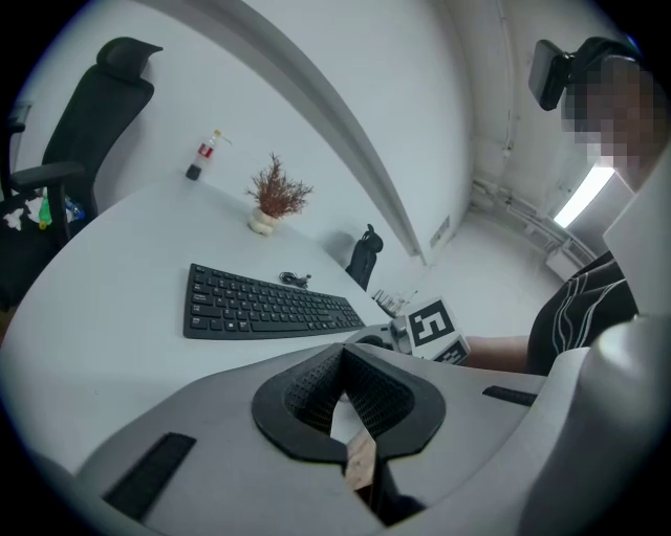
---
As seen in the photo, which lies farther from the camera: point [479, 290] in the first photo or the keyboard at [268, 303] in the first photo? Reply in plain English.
Of point [479, 290] in the first photo and the keyboard at [268, 303] in the first photo, the more distant from the viewpoint is point [479, 290] in the first photo.
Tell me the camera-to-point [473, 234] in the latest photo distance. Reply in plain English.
The camera is separated from point [473, 234] in the latest photo by 2.578 meters.
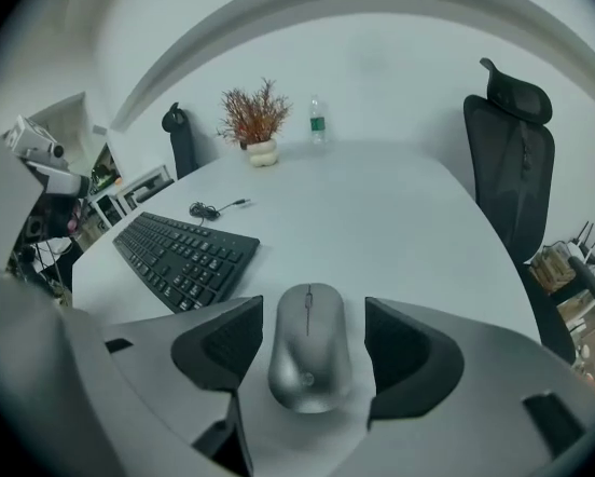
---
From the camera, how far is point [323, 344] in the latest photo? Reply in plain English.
Looking through the camera, point [323, 344] in the latest photo is about 0.108 meters away.
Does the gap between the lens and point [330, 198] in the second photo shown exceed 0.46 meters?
No.
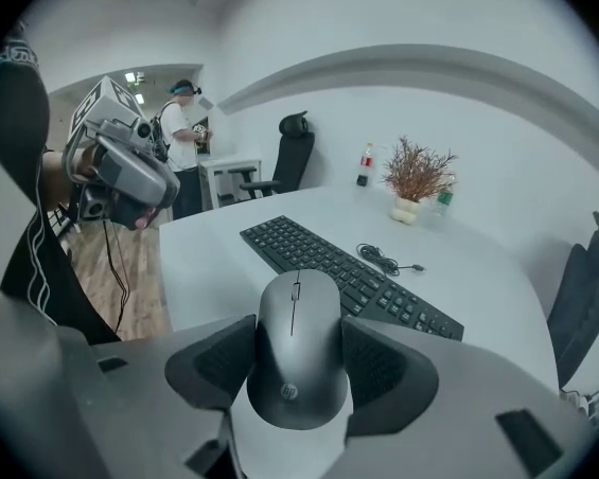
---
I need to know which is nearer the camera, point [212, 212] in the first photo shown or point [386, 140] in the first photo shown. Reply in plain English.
Of point [212, 212] in the first photo shown and point [386, 140] in the first photo shown, the one in front from the camera's view is point [212, 212] in the first photo shown.
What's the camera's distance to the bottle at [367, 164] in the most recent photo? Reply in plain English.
Measured from the camera, the bottle at [367, 164] in the most recent photo is 0.808 meters away.
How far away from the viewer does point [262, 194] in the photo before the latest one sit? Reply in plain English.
The distance between the lens and point [262, 194] in the photo before the latest one is 0.352 meters.
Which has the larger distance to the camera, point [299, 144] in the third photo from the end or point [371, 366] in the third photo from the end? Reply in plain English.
Checking point [299, 144] in the third photo from the end against point [371, 366] in the third photo from the end, the farther from the camera turns out to be point [299, 144] in the third photo from the end.
